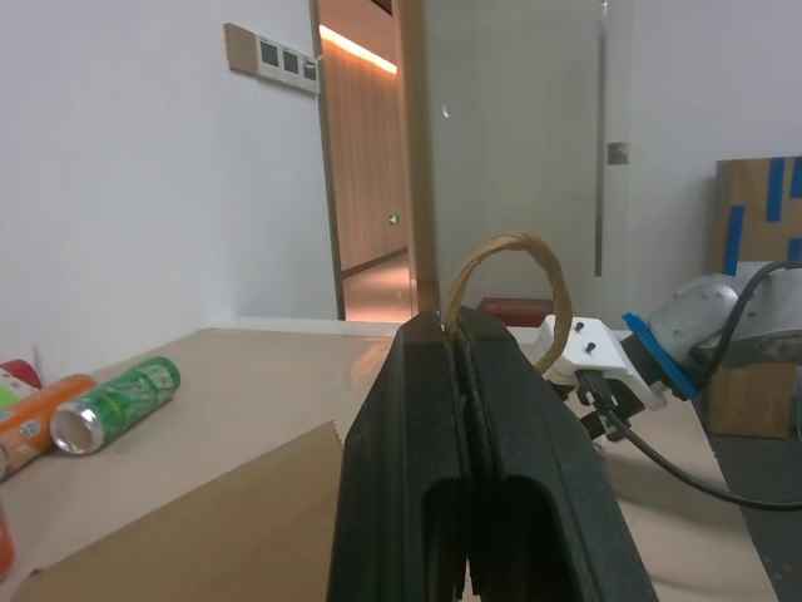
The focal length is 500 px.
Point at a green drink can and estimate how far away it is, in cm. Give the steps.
Location: (90, 420)
Edges: (54, 441), (178, 374)
Apparent size = √((178 - 54)² + (441 - 374)²) = 141 px
Actual size ≈ 14.2 cm
Distance from the camera = focal length × actual size / apparent size = 500 × 14.2 / 141 = 50.4 cm
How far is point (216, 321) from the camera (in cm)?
94.8
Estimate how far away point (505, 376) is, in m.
0.070
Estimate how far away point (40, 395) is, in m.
0.500
